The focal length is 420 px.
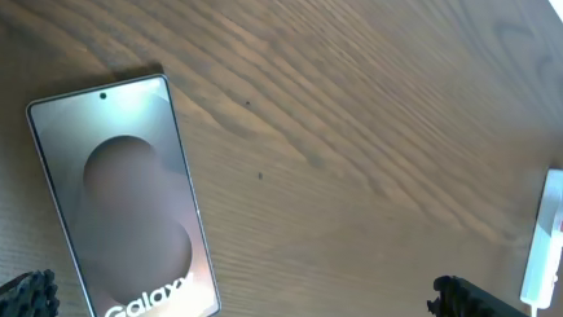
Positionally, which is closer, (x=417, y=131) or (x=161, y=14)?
(x=161, y=14)

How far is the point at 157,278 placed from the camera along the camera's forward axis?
254 mm

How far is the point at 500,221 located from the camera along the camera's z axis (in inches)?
22.88

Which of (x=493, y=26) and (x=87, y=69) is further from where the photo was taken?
(x=493, y=26)

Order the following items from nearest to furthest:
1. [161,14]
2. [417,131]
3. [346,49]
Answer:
1. [161,14]
2. [346,49]
3. [417,131]

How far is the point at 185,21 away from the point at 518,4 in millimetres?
484

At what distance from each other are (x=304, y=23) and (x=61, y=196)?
0.692 feet

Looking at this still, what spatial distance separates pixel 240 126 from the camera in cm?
29.3

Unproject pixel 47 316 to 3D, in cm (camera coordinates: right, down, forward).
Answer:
(-5.1, 3.4, 8.8)

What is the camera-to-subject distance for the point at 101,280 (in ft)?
0.770

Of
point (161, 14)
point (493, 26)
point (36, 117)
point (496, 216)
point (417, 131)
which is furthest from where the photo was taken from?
point (496, 216)

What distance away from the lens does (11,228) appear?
207mm

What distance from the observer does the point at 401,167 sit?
423 millimetres

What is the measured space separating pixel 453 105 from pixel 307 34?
0.230m

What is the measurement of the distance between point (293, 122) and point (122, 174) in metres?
0.138

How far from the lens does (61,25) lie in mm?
212

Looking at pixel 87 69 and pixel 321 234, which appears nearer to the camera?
pixel 87 69

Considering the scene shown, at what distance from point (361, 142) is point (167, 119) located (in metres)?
0.192

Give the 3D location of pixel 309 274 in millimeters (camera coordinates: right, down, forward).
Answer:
(23, 97, 354)

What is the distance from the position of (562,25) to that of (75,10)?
2.324 feet

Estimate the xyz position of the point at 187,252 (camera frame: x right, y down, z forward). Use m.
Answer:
(-0.060, 0.060, 0.265)

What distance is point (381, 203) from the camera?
40.7 centimetres

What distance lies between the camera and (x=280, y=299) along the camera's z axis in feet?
1.099
